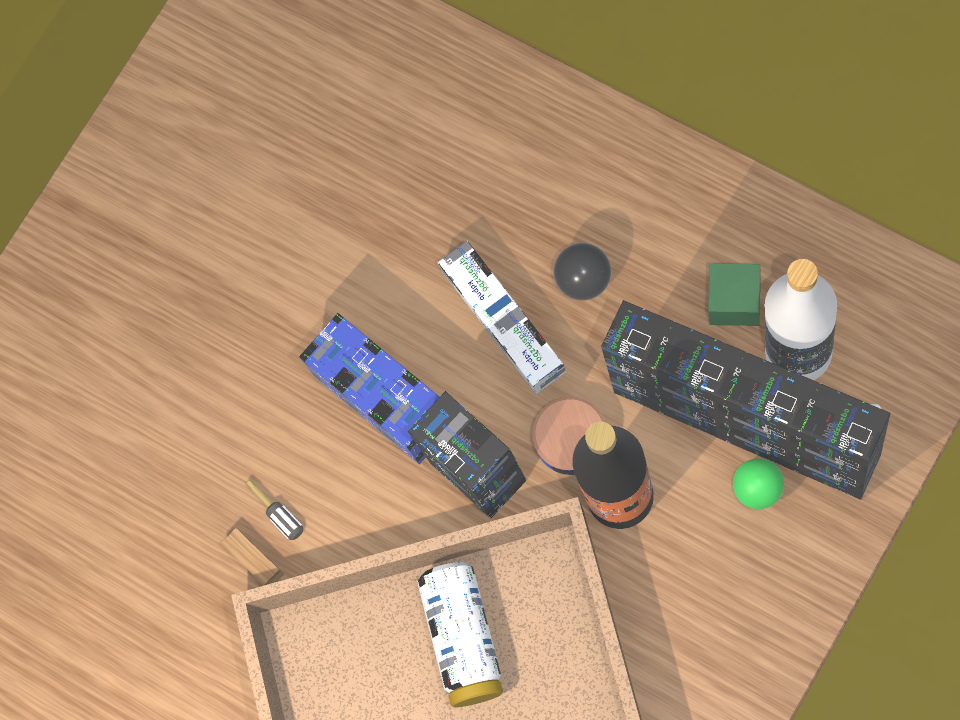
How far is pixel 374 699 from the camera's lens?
2.418 m

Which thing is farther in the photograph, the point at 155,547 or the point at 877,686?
the point at 877,686

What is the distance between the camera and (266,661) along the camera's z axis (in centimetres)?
241.5

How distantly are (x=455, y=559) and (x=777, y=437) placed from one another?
15.76 inches

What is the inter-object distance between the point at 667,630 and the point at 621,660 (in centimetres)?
9.8

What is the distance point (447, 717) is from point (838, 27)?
153.0 centimetres

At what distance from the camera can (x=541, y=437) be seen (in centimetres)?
243.8

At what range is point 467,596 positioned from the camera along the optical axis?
93.55 inches

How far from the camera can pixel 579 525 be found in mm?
2366

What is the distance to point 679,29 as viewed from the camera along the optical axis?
11.443 ft

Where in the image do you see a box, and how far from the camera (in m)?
(369, 382), 2.417 m

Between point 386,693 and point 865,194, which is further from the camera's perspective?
point 865,194

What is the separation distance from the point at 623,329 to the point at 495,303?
242 mm

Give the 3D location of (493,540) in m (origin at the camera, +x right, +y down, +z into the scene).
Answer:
(0.015, 0.202, 2.411)

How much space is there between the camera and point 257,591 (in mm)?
2393

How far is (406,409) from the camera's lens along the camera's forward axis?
240.4 cm

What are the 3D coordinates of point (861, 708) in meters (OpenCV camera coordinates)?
(0.561, 0.512, 3.173)

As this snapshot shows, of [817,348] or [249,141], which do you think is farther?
[249,141]
